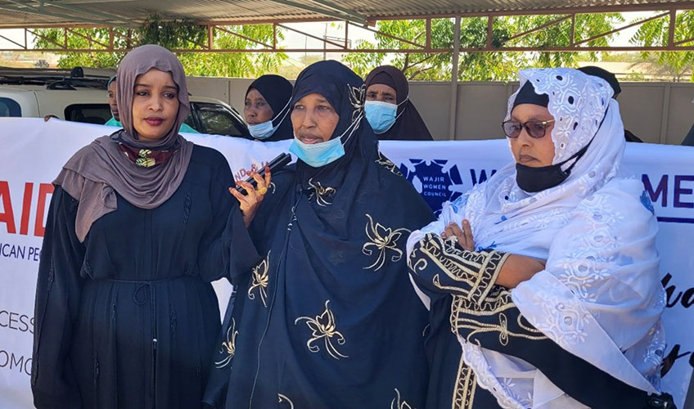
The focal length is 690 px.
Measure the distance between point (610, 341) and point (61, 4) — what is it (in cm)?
932

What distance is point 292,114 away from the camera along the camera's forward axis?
7.19ft

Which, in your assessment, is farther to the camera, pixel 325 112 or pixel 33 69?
pixel 33 69

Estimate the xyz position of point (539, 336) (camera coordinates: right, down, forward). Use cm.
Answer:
(47, 32, 167)

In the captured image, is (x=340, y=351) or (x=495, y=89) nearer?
(x=340, y=351)

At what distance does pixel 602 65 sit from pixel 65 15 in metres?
24.4

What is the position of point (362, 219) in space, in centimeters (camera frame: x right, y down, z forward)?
(5, 5, 205)

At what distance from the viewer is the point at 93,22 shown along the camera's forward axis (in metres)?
11.3

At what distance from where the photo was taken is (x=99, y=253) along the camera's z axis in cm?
224

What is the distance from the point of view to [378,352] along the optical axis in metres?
2.00

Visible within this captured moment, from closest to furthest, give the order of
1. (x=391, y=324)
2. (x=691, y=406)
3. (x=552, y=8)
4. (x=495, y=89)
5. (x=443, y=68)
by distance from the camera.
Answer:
(x=691, y=406) → (x=391, y=324) → (x=552, y=8) → (x=495, y=89) → (x=443, y=68)

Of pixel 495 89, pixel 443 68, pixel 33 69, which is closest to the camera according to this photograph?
pixel 33 69

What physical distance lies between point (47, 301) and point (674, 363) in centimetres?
209

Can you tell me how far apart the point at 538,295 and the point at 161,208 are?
1256 mm

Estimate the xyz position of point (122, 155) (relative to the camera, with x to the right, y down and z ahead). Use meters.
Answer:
(-0.75, -0.16, 2.31)

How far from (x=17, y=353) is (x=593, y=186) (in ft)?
9.51

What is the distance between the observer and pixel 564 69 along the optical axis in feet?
6.03

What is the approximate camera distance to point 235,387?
2.12 meters

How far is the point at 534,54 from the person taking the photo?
73.9 ft

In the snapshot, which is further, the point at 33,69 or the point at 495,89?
the point at 495,89

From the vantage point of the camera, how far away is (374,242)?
2029mm

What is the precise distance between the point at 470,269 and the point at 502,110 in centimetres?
822

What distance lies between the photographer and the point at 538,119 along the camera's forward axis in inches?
71.1
